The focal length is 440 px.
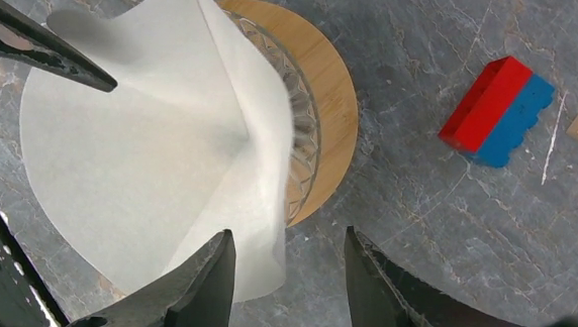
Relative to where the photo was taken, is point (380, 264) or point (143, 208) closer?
point (380, 264)

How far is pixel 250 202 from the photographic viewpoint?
14.9cm

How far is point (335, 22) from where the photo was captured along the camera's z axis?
312 mm

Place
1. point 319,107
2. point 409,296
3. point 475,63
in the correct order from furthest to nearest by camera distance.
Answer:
point 475,63, point 319,107, point 409,296

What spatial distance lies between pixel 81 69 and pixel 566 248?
0.347 m

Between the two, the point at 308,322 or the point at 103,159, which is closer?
the point at 103,159

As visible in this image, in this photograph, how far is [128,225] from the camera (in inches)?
6.11

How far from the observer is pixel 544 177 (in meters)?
0.320

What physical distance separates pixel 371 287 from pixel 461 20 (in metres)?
0.272

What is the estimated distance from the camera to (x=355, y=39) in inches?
12.32

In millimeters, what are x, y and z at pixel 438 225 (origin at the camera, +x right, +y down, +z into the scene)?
(112, 47, 323)

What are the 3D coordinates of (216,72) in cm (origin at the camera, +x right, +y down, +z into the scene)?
(-2.3, -2.9, 14.4)

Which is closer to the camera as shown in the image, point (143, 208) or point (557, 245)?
point (143, 208)

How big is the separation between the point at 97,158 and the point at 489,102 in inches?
9.48

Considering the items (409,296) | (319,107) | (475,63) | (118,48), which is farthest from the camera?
(475,63)

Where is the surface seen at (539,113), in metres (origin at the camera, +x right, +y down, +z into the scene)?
(0.182, -0.036, 0.316)

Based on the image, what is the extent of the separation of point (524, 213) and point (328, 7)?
209 millimetres

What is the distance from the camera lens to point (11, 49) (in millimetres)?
105

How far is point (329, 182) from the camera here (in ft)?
0.737

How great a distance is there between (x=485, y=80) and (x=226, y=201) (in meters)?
0.223

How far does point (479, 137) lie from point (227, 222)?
203mm

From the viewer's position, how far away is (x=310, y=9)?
1.022ft

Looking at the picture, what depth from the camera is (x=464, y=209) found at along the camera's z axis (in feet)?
1.056
